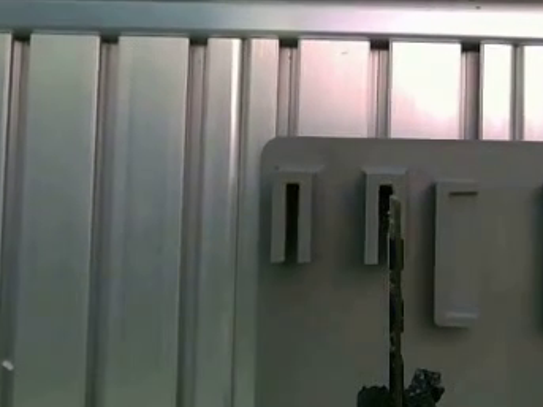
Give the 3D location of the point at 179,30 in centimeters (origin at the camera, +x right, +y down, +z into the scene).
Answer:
(-3.9, -7.5, 27.4)

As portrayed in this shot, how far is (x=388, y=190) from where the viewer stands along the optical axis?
0.24 metres

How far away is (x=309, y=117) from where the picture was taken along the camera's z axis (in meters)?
0.27

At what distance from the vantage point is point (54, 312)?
0.29 metres

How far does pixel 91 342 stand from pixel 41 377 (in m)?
0.03

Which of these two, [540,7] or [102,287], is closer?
[540,7]

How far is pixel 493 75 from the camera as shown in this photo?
257 millimetres

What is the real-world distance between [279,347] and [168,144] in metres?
0.10

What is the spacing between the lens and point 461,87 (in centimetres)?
26.0

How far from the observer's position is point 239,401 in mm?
279

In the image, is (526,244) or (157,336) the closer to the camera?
(526,244)

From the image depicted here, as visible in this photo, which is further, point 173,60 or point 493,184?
point 173,60

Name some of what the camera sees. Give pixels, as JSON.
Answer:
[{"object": "stick", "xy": [394, 281]}]

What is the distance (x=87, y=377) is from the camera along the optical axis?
0.29 metres

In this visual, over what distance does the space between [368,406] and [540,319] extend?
130 mm

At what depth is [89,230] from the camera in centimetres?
28.3

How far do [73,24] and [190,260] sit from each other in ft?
0.38

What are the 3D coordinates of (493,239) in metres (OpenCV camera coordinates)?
(0.091, 0.015, 0.253)
